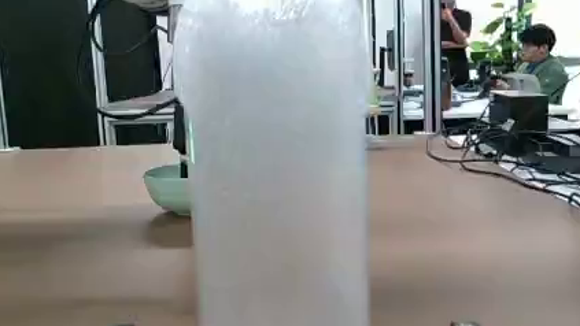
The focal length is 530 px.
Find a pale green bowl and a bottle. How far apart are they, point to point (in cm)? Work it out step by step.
Pale green bowl: pixel (169, 191), depth ≈ 66.1 cm
Bottle: pixel (273, 67), depth ≈ 20.7 cm
Gap in the image plane ≈ 19.8 cm
Depth gap = 66.1 - 20.7 = 45.4 cm
Distance = sqrt(gap in the image plane^2 + depth gap^2) = sqrt(19.8^2 + 45.4^2) = 49.5 cm
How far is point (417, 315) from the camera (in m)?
0.40
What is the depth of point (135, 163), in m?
1.15
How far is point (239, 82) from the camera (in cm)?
20.7
